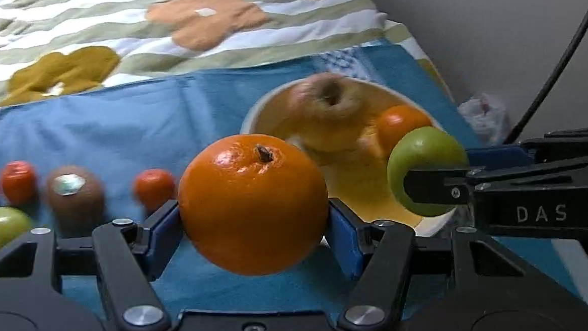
A gripper closing on the orange at pixel <253, 196> needs an opening of about 5.3cm.
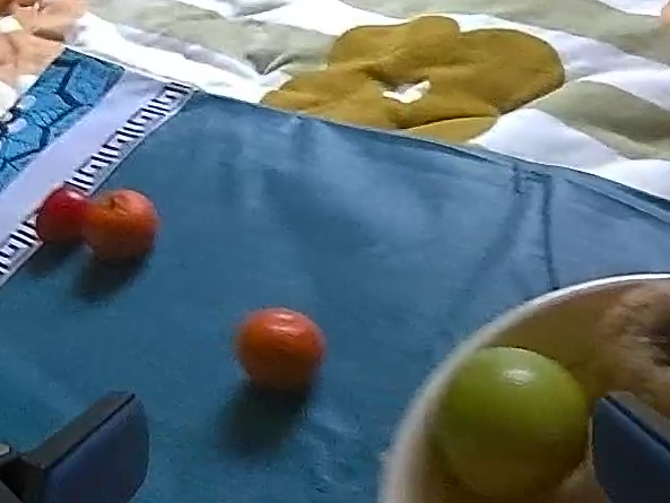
A gripper closing on the small red tomato at pixel <280, 349> needs an opening of about 3.8cm.
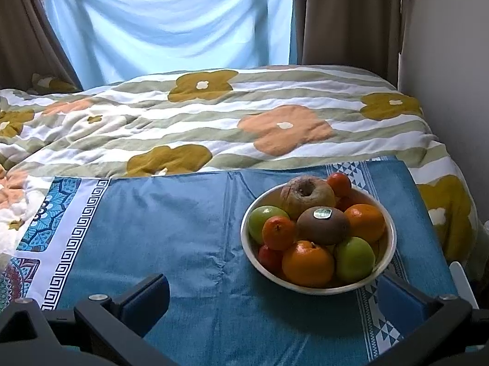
A gripper closing on the kiwi at pixel <324, 225> needs an opening of about 6.3cm.
